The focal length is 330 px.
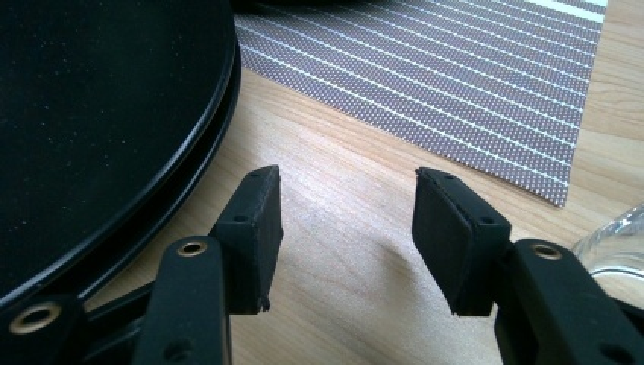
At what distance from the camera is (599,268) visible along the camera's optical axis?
4.24 inches

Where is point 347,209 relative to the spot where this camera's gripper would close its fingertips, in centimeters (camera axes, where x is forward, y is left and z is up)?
(1.3, -0.1, -0.1)

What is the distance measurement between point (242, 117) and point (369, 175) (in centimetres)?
6.3

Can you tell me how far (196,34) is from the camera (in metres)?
0.13

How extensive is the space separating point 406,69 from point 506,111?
0.05 meters

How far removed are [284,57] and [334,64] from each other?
0.03 meters

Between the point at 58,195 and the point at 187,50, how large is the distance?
0.07m

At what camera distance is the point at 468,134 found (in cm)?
14.7

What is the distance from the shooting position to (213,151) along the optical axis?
0.340 ft

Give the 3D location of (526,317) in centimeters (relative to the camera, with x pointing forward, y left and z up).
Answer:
(6.3, -3.9, -2.6)

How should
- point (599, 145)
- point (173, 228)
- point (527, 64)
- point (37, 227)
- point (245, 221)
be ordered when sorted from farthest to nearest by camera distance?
point (527, 64)
point (599, 145)
point (173, 228)
point (37, 227)
point (245, 221)

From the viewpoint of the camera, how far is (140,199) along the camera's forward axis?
8.5 cm

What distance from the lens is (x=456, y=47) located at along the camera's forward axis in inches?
7.12

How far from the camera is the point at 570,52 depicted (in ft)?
0.60

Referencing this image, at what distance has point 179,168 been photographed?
0.326ft

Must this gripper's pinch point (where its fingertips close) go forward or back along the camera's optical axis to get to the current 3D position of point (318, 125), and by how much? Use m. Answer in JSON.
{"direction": "forward", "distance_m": 0.035}

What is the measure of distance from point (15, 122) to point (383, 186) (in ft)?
0.45

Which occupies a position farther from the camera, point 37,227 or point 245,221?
point 37,227

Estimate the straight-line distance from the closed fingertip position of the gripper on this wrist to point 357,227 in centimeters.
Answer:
1.3

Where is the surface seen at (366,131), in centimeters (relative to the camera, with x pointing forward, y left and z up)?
(14.6, -2.0, 2.3)

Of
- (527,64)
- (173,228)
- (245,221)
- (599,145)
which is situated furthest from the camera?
(527,64)

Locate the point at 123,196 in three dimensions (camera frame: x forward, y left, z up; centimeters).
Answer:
(8.8, 5.3, -0.4)

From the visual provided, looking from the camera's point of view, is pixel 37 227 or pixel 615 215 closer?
pixel 37 227

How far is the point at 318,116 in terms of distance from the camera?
150 mm

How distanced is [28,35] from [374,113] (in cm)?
15.7

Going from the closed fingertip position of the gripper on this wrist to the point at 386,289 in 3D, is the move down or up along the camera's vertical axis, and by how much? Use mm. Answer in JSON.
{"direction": "down", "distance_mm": 27}

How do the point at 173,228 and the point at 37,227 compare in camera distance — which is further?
the point at 173,228
